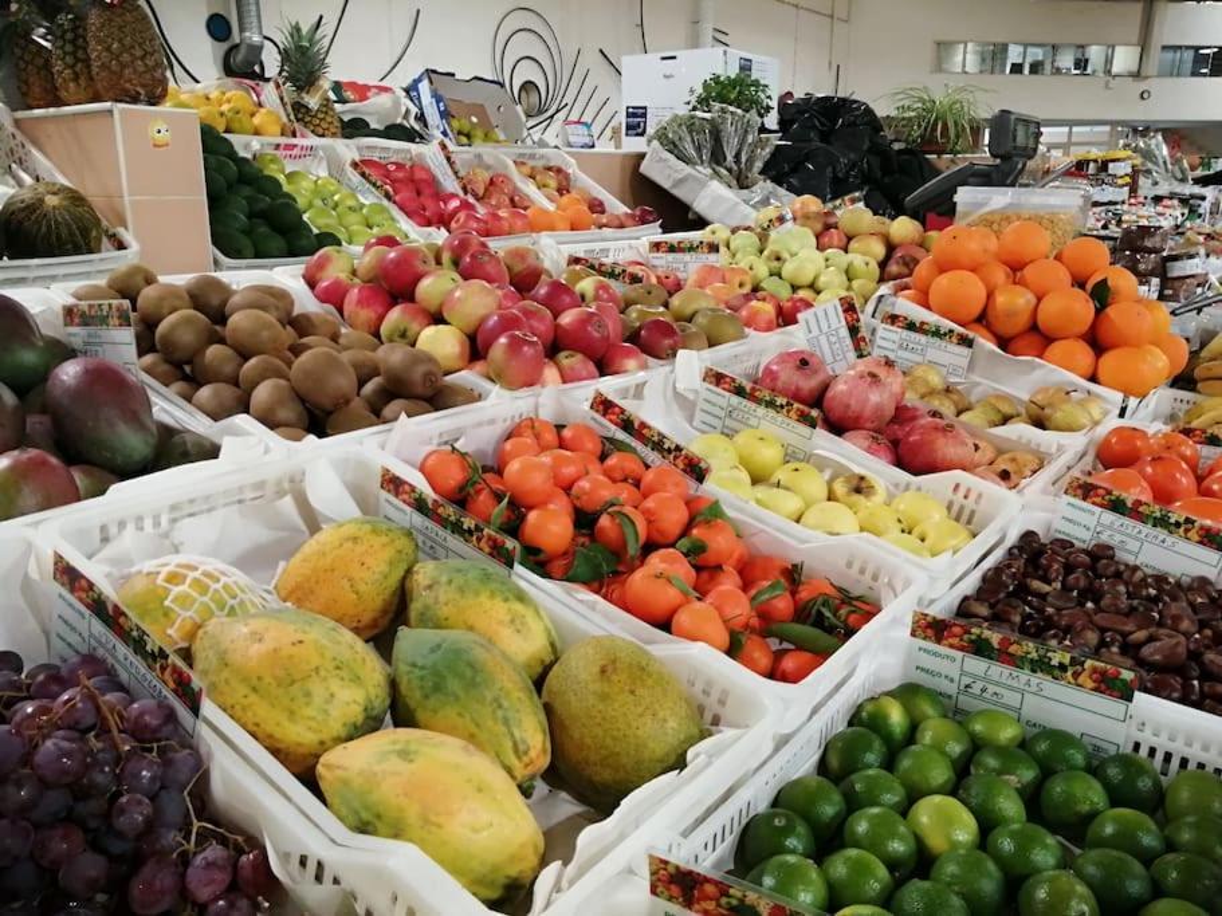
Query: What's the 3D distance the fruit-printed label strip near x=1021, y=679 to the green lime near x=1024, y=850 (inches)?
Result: I'd say 7.0 inches.
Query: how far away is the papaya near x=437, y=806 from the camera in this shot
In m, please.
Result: I'd estimate 0.900 metres.
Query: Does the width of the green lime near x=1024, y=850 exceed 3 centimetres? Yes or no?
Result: Yes.
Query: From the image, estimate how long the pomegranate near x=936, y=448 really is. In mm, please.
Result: Somewhere around 91 millimetres.
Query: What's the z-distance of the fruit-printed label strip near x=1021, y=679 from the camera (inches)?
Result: Somewhere near 44.2 inches.
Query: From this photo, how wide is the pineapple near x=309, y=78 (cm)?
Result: The pineapple near x=309, y=78: about 10.7 centimetres.
